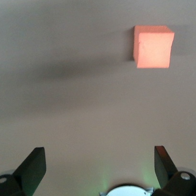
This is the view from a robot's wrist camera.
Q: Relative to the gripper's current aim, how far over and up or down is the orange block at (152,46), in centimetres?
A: 8.2 cm right, then 10.2 cm up
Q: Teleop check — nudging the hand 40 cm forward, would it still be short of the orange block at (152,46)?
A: No
